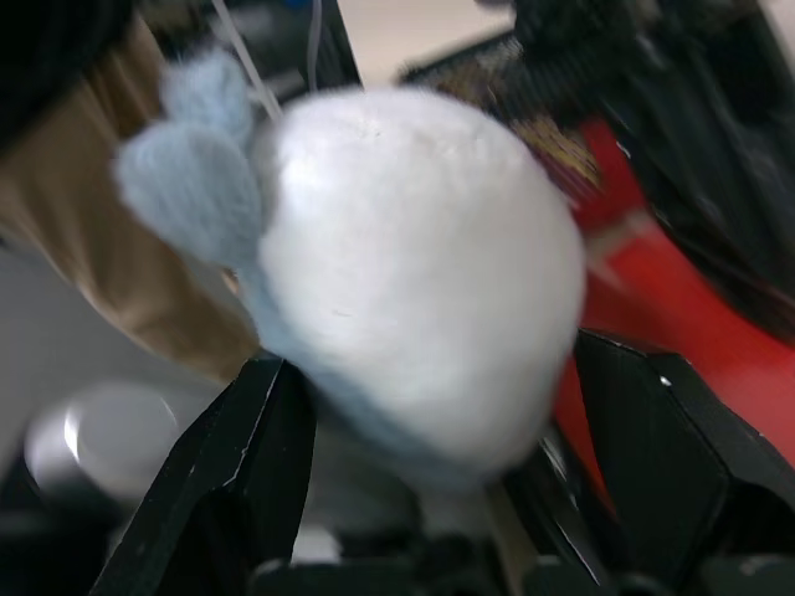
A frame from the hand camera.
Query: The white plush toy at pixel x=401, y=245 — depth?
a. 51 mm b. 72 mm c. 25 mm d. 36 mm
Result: b
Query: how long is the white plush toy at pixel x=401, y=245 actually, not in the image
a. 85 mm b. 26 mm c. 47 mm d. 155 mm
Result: a
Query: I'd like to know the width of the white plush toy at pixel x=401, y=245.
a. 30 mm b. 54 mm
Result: b
